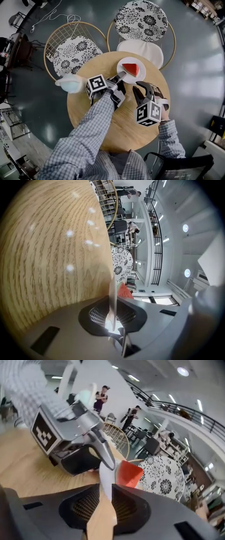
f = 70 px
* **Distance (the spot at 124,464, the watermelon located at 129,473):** 0.03 metres
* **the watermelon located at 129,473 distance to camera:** 0.15 metres
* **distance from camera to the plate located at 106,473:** 0.18 metres
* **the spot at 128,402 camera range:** 3.58 metres
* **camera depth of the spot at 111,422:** 3.73 metres
